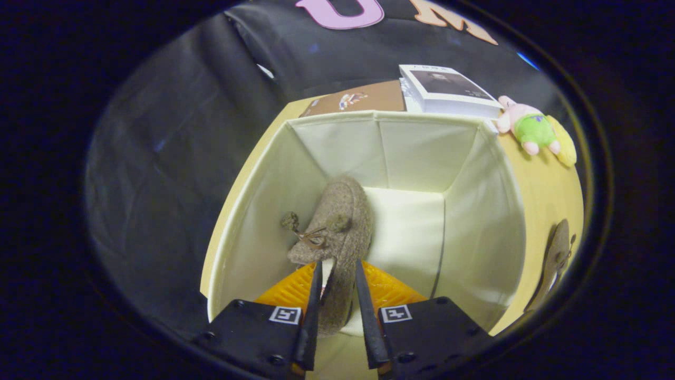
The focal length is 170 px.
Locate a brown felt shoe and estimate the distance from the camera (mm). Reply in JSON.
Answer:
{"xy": [337, 227], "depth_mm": 160}

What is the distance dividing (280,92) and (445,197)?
0.879m

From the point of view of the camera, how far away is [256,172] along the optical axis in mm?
129

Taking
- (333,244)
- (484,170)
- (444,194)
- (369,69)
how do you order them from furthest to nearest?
(369,69)
(444,194)
(333,244)
(484,170)

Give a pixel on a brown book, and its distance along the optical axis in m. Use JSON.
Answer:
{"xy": [364, 99], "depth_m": 0.312}

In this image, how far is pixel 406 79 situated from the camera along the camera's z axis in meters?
0.292

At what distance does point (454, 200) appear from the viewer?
16.5cm

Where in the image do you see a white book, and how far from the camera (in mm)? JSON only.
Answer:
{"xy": [445, 89], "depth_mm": 206}

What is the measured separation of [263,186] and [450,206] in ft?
0.662

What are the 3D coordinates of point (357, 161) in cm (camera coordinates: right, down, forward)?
(1.8, -4.6, 19.5)

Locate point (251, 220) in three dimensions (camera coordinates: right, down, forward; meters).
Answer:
(-0.073, 0.022, 0.126)

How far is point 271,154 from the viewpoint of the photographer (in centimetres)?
14.3

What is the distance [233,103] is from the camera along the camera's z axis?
0.472 metres

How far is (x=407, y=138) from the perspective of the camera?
13.9cm

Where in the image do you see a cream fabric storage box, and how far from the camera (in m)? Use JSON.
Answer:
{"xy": [477, 211], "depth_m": 0.111}

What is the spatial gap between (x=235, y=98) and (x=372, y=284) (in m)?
0.764

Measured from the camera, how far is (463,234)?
0.426ft

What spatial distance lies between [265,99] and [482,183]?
0.830 meters

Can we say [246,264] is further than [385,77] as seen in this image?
No

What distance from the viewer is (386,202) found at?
0.731ft

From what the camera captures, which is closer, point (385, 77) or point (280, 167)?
point (280, 167)
